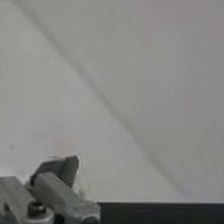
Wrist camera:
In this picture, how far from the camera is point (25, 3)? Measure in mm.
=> about 603 millimetres
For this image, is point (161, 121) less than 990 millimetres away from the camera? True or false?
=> true
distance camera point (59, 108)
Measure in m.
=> about 0.538 metres
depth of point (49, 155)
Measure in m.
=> about 0.494 metres
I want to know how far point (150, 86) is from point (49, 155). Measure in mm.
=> about 189 millimetres
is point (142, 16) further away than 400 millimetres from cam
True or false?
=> true
